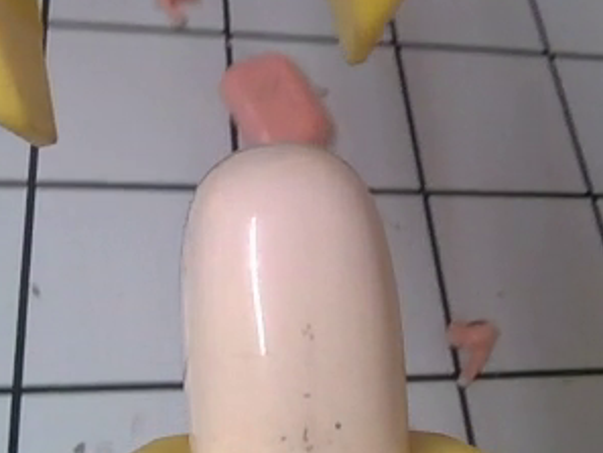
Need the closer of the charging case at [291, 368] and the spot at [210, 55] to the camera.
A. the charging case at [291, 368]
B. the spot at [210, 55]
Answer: A
